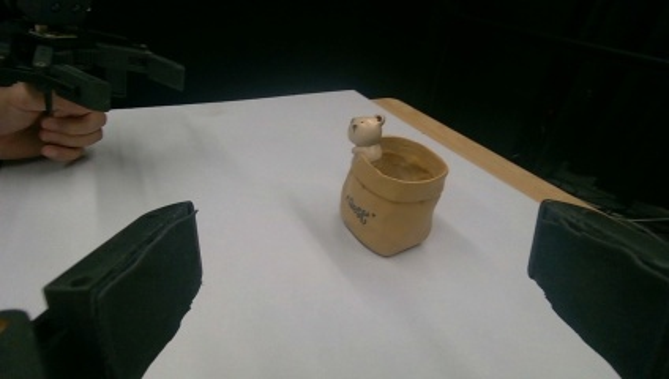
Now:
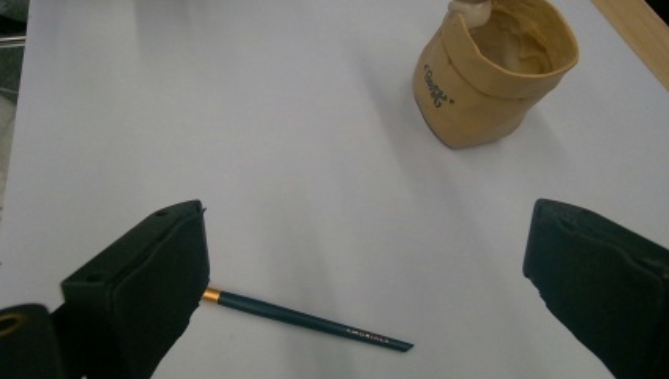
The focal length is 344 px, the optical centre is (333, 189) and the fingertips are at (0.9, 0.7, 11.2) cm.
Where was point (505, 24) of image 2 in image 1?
[396, 161]
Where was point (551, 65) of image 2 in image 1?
[434, 178]
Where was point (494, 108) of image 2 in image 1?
[405, 212]
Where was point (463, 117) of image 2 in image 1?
[385, 226]
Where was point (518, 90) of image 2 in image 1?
[417, 194]
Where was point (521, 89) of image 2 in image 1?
[418, 192]
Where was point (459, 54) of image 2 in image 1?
[368, 178]
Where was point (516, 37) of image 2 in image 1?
[406, 168]
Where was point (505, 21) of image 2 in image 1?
[395, 159]
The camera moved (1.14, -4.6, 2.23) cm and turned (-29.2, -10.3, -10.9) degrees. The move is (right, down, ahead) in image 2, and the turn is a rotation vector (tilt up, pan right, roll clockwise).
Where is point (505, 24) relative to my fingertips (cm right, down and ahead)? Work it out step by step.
In image 1: (396, 161)
Lens distortion: small
Corrected for the turn = (396, 161) rotated by (29.2, 10.3, 10.9) degrees = (508, -25)
Parallax in y = -25 - 24 = -49 px
Pixels from centre = -25 - 189 = -214 px
Depth = (focal length × move down - pixels from centre × move ahead) / parallax = (344 × (-4.6) - (-214) × 2.23) / (-49) = (-1582.4 - (-477.22)) / (-49) = -1105.18 / (-49) = 22.6 cm
Right of the camera = (x - centre x) × depth / focal length = (505 - 333) × 22.6 / 344 = 11.3 cm
Down from the camera = (y - centre y) × depth / focal length = (24 - 189) × 22.6 / 344 = -10.8 cm
Offset = (right, down, depth) - fingertips = (11.3, -10.8, 22.6) - (0.9, 0.7, 11.2) = (10.4, -11.5, 11.4) cm
Between the fingers? no
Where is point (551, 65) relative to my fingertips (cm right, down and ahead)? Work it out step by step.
In image 1: (434, 178)
Lens distortion: small
Corrected for the turn = (434, 178) rotated by (29.2, 10.3, 10.9) degrees = (549, 7)
Parallax in y = 7 - 65 = -58 px
Pixels from centre = 7 - 189 = -182 px
Depth = (focal length × move down - pixels from centre × move ahead) / parallax = (344 × (-4.6) - (-182) × 2.23) / (-58) = (-1582.4 - (-405.86)) / (-58) = -1176.54 / (-58) = 20.3 cm
Right of the camera = (x - centre x) × depth / focal length = (551 - 333) × 20.3 / 344 = 12.9 cm
Down from the camera = (y - centre y) × depth / focal length = (65 - 189) × 20.3 / 344 = -7.3 cm
Offset = (right, down, depth) - fingertips = (12.9, -7.3, 20.3) - (0.9, 0.7, 11.2) = (12.0, -8.0, 9.1) cm
Between the fingers? no
